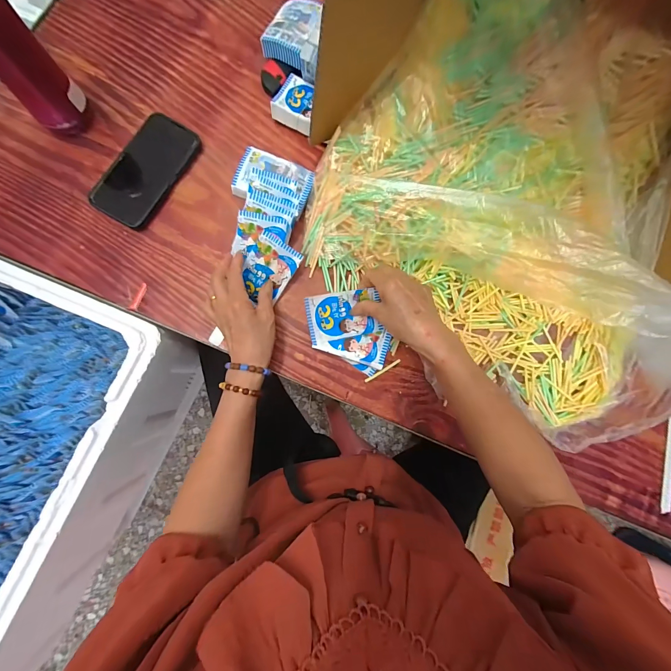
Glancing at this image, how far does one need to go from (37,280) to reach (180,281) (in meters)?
0.174

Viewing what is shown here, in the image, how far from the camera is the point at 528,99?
1.295 feet

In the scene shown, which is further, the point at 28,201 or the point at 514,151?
the point at 28,201

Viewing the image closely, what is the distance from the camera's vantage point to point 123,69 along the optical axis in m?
0.471

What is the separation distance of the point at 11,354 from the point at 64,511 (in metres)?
0.295

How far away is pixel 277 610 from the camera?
0.195 meters

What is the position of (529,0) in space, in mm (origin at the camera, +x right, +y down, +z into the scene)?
(230, -396, 361)

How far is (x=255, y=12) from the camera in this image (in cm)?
50.2

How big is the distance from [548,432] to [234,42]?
75.9cm

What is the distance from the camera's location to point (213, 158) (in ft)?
1.531

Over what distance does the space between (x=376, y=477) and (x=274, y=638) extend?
27.8 cm

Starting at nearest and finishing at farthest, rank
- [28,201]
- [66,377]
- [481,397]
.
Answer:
[481,397] → [28,201] → [66,377]

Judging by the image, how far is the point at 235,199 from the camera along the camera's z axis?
0.458m

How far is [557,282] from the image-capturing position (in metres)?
0.360

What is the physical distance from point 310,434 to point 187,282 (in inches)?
13.84

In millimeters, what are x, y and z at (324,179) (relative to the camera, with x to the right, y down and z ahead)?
(-15, -224, 441)

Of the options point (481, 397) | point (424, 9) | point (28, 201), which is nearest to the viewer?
point (481, 397)

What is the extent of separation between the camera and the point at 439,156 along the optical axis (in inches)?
15.68

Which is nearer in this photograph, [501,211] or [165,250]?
[501,211]

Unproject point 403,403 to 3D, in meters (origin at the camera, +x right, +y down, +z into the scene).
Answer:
(0.101, 0.100, 0.450)

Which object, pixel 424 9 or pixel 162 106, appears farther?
pixel 162 106

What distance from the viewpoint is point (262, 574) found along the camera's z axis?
0.685 feet

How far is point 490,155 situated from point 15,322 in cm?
75.6
